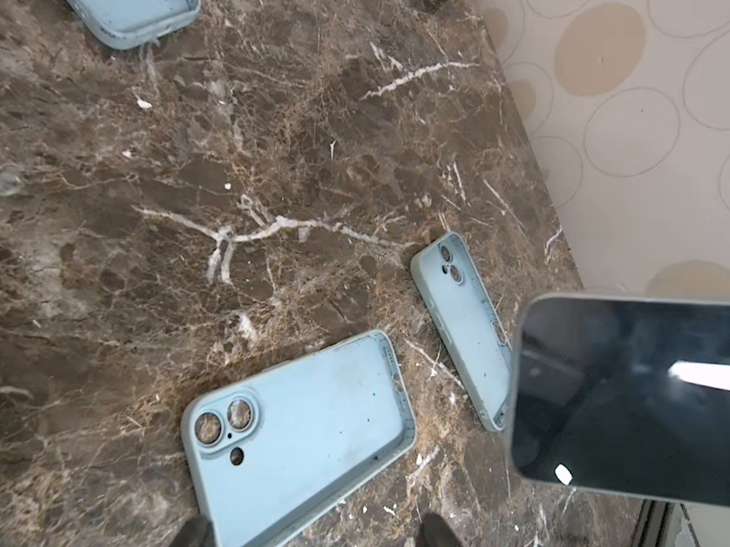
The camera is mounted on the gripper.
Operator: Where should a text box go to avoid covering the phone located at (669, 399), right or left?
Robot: left
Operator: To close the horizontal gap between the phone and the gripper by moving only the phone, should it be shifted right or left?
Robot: left
